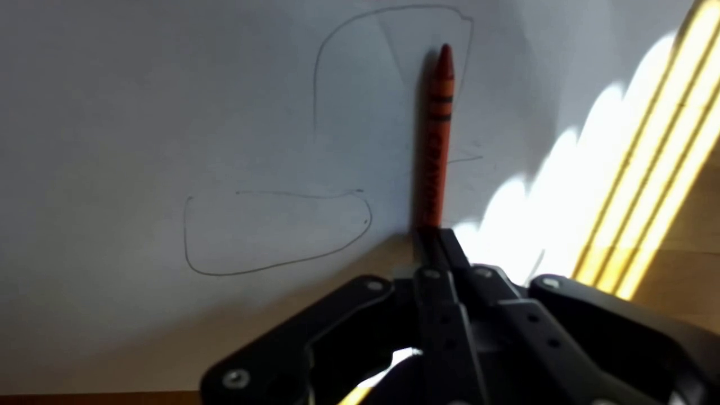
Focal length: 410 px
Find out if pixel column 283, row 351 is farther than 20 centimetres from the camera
No.
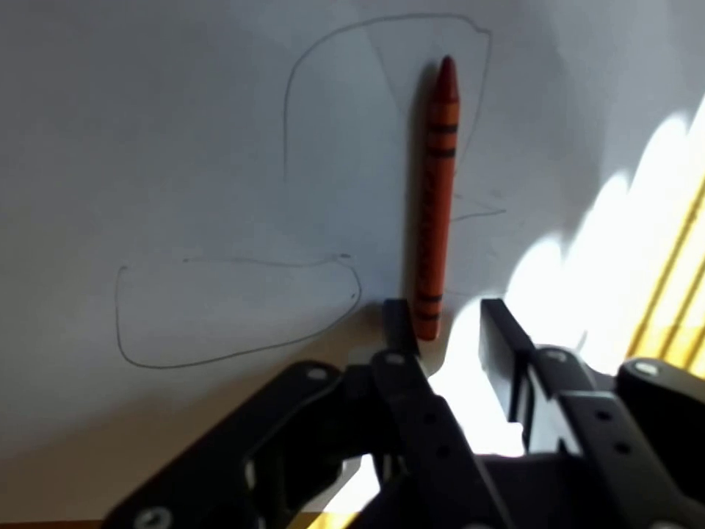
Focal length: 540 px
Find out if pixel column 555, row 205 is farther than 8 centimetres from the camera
Yes.
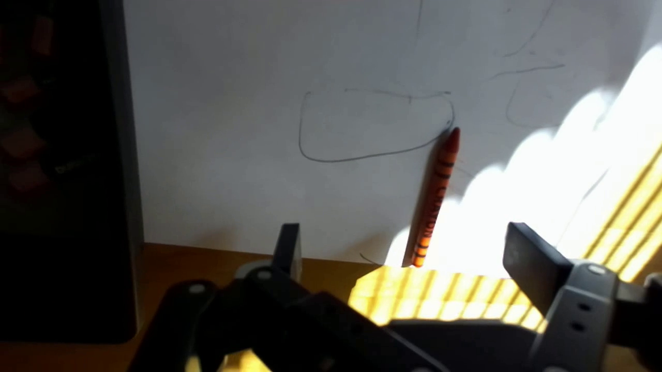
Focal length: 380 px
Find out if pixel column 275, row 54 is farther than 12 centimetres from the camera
Yes.
